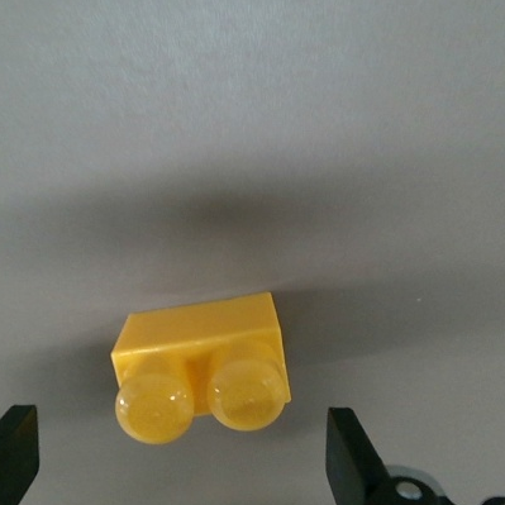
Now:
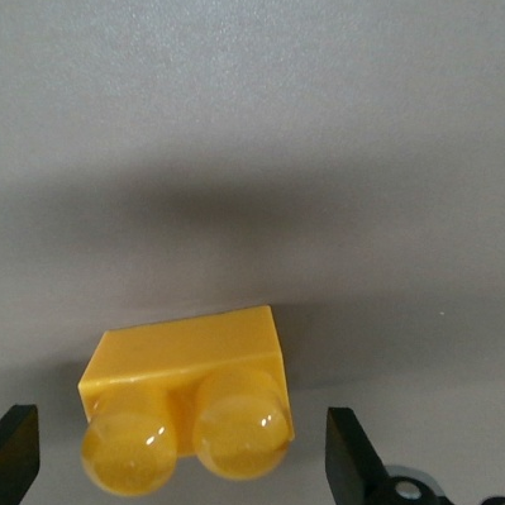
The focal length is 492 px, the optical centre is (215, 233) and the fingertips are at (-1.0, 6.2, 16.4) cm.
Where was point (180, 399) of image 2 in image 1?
[196, 367]
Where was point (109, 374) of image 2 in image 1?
[136, 345]
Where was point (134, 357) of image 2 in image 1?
[156, 333]
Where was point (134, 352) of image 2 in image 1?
[156, 329]
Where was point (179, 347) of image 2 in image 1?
[194, 325]
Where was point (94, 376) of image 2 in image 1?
[123, 347]
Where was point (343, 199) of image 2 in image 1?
[333, 201]
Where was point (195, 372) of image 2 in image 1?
[208, 344]
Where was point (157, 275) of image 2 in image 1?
[174, 266]
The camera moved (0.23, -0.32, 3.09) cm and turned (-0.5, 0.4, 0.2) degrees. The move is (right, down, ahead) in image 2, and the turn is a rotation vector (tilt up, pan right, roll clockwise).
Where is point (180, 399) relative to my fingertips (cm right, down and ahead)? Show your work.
Same point in image 1: (196, 367)
Lens distortion: small
With the camera's turn undone = (196, 367) rotated by (0.5, -0.4, -0.2) degrees = (193, 363)
Parallax in y = 363 - 399 = -36 px
Pixels from centre = 363 - 233 = 130 px
Depth = (focal length · move down - pixels from centre · move ahead) / parallax = (492 · (-0.32) - 130 · 3.09) / (-36) = (-157.44 - 401.7) / (-36) = -559.14 / (-36) = 15.5 cm
Right of the camera = (x - centre x) · depth / focal length = (180 - 215) · 15.5 / 492 = -1.1 cm
Down from the camera = (y - centre y) · depth / focal length = (399 - 233) · 15.5 / 492 = 5.2 cm
From the fingertips = (right, down, depth) - fingertips = (-1.1, 5.2, 15.5) - (-1.0, 6.2, 16.4) = (-0.1, -1.0, -0.9) cm
Would the fingertips close on that exact spot? maybe
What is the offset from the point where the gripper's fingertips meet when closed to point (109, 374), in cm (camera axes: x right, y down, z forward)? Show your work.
Same point in image 1: (136, 345)
Lens distortion: small
With the camera's turn undone = (136, 345) rotated by (0.5, -0.4, -0.2) degrees = (133, 341)
Parallax in y = 341 - 374 = -33 px
Pixels from centre = 341 - 233 = 108 px
Depth = (focal length · move down - pixels from centre · move ahead) / parallax = (492 · (-0.32) - 108 · 3.09) / (-33) = (-157.44 - 333.72) / (-33) = -491.16 / (-33) = 14.9 cm
Right of the camera = (x - centre x) · depth / focal length = (109 - 215) · 14.9 / 492 = -3.2 cm
Down from the camera = (y - centre y) · depth / focal length = (374 - 233) · 14.9 / 492 = 4.3 cm
From the fingertips = (right, down, depth) - fingertips = (-3.2, 4.3, 14.9) - (-1.0, 6.2, 16.4) = (-2.2, -1.9, -1.5) cm
Would the fingertips close on that exact spot? no
